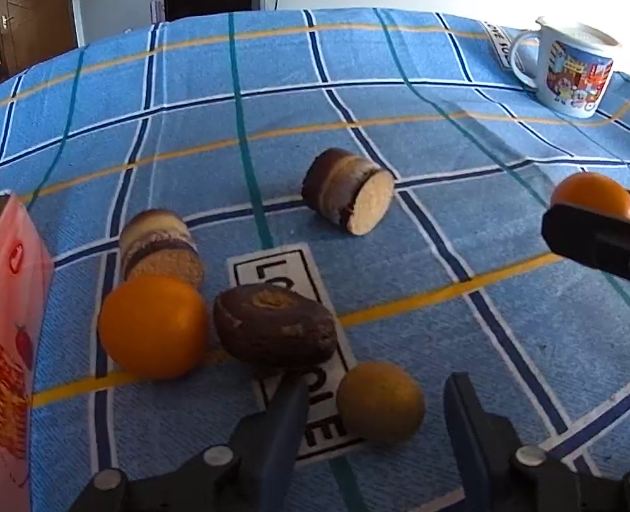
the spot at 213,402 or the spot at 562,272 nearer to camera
the spot at 213,402
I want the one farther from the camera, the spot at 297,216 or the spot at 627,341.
I'd go with the spot at 297,216.
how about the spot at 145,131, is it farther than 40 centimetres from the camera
No.
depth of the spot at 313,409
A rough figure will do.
About 12 centimetres.
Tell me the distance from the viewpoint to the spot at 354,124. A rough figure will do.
Around 26 centimetres.
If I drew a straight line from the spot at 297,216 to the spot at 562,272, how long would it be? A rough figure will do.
Looks like 13 centimetres.
